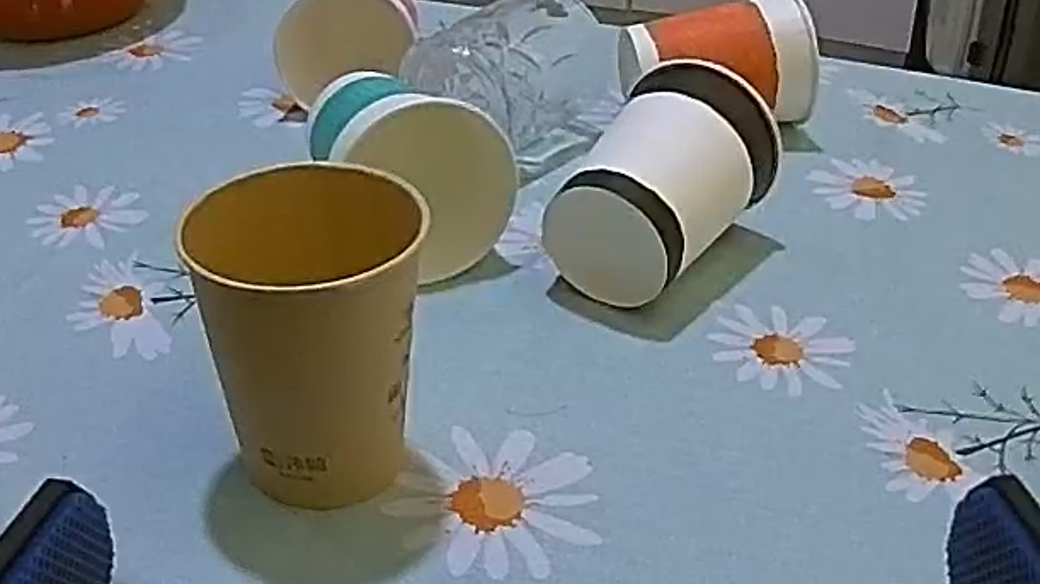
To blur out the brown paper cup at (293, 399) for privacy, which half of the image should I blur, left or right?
left
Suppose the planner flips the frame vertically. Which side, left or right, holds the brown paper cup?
left
